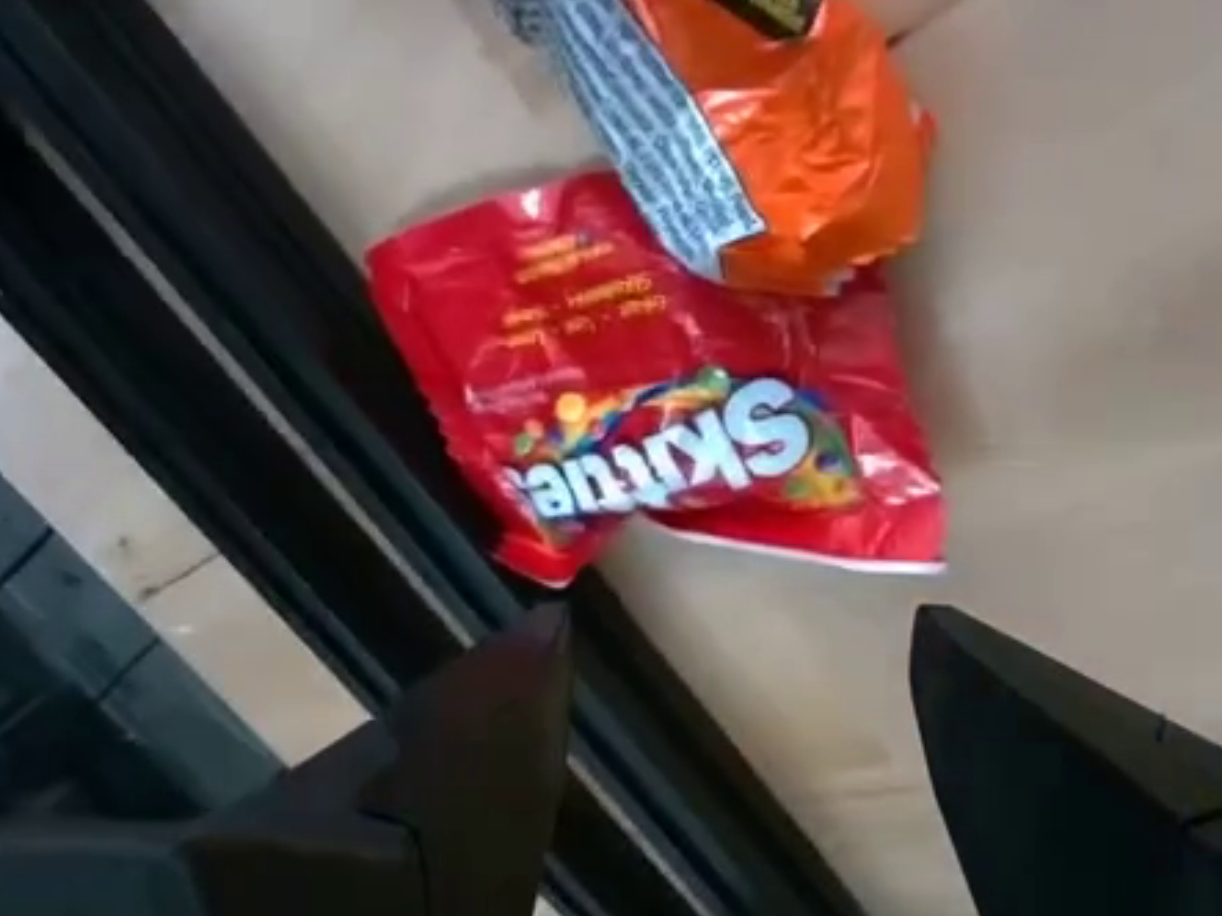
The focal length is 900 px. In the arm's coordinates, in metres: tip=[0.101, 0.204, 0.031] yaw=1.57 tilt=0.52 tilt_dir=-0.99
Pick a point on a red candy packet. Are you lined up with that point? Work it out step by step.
Red candy packet: at (679, 431)
Spot straight below the gripper: (824, 524)
Offset right in the picture ≈ -0.022 m
Offset up in the picture ≈ 0.012 m
Picture right, in the arm's axes = (cos(yaw), sin(yaw)) = (cos(1.57), sin(1.57)) = (0.001, 1.000)
Picture up, in the arm's axes = (-sin(yaw), cos(yaw)) = (-1.000, 0.001)
Move = offset right × picture right + offset up × picture up = -0.022 × (0.001, 1.000) + 0.012 × (-1.000, 0.001) = (-0.012, -0.022) m
Target = tip + move = (0.101, 0.204) + (-0.012, -0.022) = (0.089, 0.182) m
Length of the move = √((-0.012)² + (-0.022)²) = 0.025 m
Lined up (within 0.02 m)? 0.025 ≥ 0.02, so no
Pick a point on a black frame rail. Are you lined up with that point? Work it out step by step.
Black frame rail: at (255, 406)
Spot straight below the gripper: (824, 524)
Offset right in the picture ≈ -0.115 m
Offset up in the picture ≈ -0.008 m, ignoring height (the point only appears above the landing spot because of the viewpoint)
Picture right, in the arm's axes = (cos(yaw), sin(yaw)) = (cos(1.57), sin(1.57)) = (0.001, 1.000)
Picture up, in the arm's axes = (-sin(yaw), cos(yaw)) = (-1.000, 0.001)
Move = offset right × picture right + offset up × picture up = -0.115 × (0.001, 1.000) + (-0.008) × (-1.000, 0.001) = (0.008, -0.115) m
Target = tip + move = (0.101, 0.204) + (0.008, -0.115) = (0.109, 0.089) m
Length of the move = √(0.008² + (-0.115)²) = 0.115 m
Lined up (within 0.02 m)? 0.115 ≥ 0.02, so no
